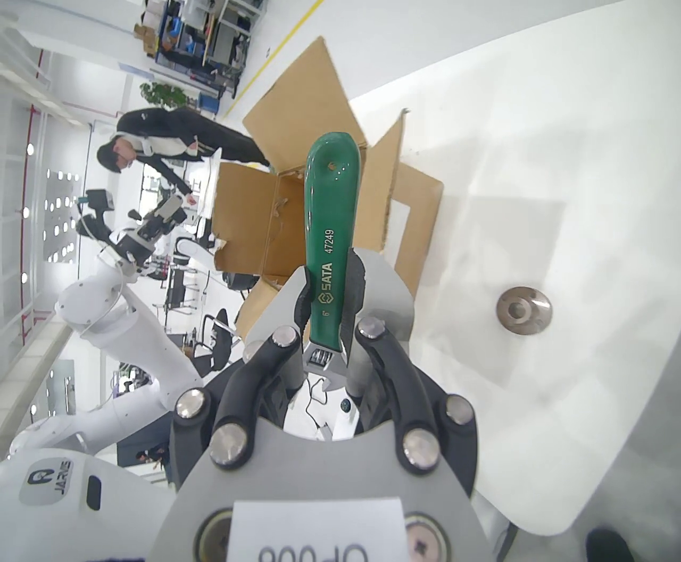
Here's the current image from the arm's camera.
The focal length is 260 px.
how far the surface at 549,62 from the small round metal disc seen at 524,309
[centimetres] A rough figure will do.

~30cm

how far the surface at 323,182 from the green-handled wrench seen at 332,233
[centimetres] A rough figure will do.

~2cm

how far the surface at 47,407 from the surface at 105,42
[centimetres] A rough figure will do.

~757cm

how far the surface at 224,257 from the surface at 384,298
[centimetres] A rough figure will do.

~51cm

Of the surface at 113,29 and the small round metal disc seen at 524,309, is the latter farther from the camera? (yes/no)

No

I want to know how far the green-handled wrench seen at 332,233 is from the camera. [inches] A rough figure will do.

That's 4in.

